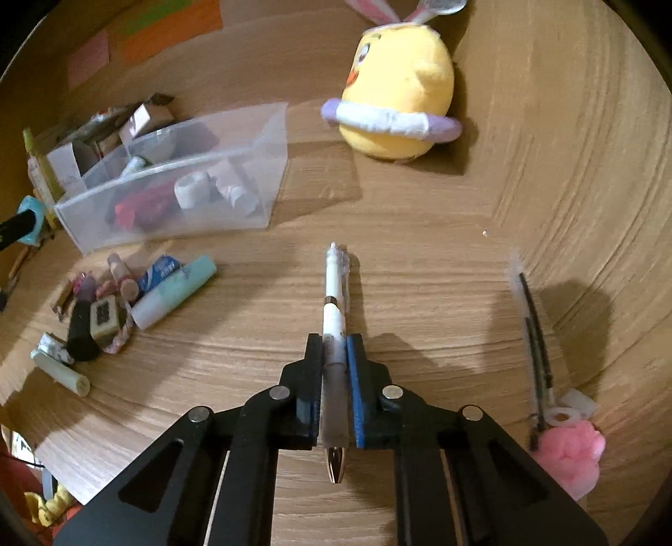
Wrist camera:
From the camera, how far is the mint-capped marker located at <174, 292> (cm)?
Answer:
I'd estimate 15.2 cm.
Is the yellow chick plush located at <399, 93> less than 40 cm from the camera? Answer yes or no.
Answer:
yes
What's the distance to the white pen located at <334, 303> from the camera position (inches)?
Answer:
The camera is 5.4 in from the white pen located at <334, 303>.
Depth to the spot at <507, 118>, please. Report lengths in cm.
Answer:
About 15.6 cm.
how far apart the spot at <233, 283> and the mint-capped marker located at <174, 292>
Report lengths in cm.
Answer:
Roughly 4.3 cm.
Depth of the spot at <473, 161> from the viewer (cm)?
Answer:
It's roughly 23.8 cm from the lens.
